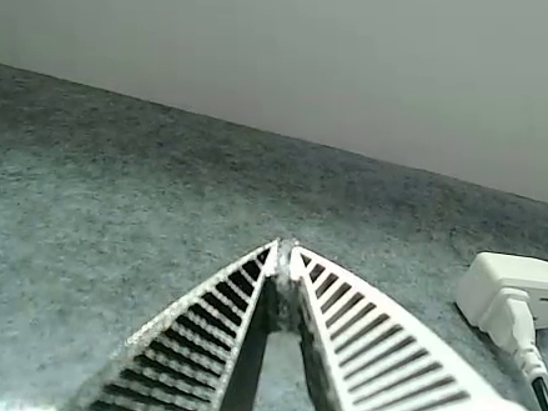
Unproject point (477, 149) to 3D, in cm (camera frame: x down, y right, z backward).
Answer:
(-3.9, 14.0, -38.0)

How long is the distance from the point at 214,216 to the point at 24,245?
3.16 inches

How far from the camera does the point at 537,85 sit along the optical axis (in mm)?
358

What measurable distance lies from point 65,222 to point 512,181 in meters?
0.302

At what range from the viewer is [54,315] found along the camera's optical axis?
0.616 ft

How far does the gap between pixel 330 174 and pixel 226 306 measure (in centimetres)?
23.3

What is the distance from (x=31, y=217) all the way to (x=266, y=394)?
115 mm

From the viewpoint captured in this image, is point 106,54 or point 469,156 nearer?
point 106,54

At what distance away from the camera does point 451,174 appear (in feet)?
1.274

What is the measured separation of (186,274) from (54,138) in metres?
0.111

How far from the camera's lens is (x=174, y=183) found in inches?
10.93

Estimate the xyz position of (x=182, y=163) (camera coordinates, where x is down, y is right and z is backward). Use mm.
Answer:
(-22, -47, -297)

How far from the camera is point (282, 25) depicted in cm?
33.4

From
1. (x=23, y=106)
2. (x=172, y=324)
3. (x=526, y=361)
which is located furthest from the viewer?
(x=23, y=106)

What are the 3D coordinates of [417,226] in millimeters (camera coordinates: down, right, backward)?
(12, 80, -309)

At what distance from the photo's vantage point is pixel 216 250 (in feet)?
0.792

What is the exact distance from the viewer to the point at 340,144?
0.375 metres

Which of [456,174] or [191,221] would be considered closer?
[191,221]

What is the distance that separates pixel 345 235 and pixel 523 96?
0.176 metres

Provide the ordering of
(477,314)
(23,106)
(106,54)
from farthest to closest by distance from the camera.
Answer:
(106,54)
(23,106)
(477,314)

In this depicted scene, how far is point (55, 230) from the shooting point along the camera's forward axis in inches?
8.82

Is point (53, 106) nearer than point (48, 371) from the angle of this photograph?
No

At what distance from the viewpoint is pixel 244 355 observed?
0.101 m
